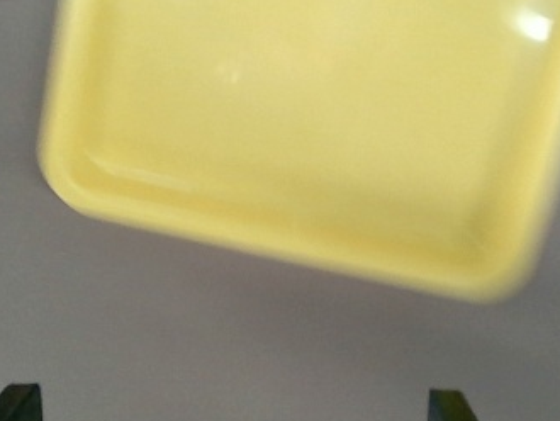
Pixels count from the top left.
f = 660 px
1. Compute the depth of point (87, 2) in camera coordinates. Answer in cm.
It's 39.8 centimeters away.
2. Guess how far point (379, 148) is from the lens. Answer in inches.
Around 17.6 inches.
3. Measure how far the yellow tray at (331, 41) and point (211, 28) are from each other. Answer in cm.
Around 8.0 centimeters, point to point.
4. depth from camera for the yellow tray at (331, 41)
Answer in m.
0.427 meters from the camera.
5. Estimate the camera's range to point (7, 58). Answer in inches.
About 17.1 inches.
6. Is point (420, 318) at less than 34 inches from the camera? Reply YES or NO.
YES
